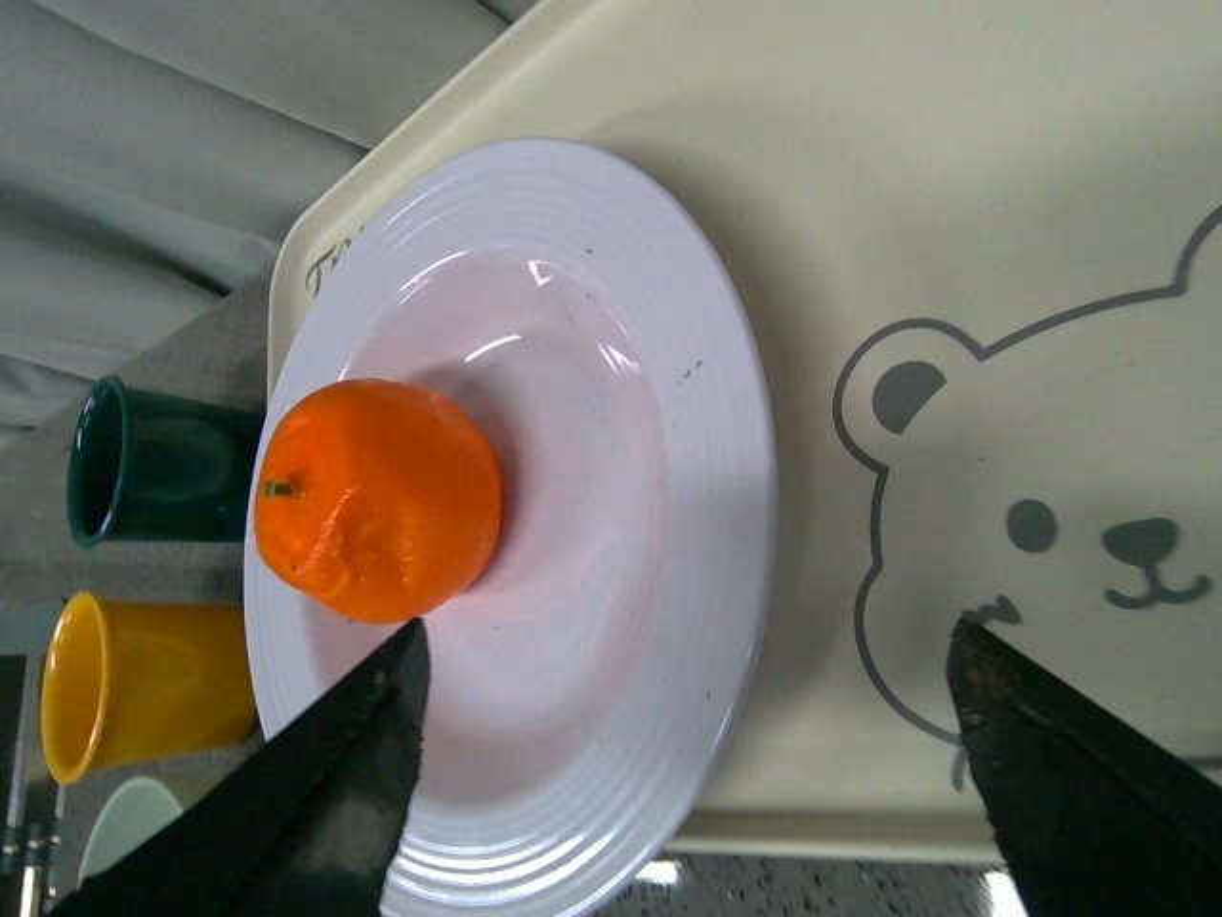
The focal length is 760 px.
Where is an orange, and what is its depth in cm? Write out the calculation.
Location: (379, 478)
Opposite edges: (261, 478), (498, 525)
Apparent span = sqrt((498 - 261)**2 + (525 - 478)**2) = 242 px
True span ~ 7.0 cm
Distance = focal length * true span / apparent span = 760 * 7.0 / 242 = 22.0 cm
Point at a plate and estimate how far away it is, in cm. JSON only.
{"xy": [537, 285], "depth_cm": 23.4}
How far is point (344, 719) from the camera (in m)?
0.078
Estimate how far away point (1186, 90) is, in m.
0.138
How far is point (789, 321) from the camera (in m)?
0.189
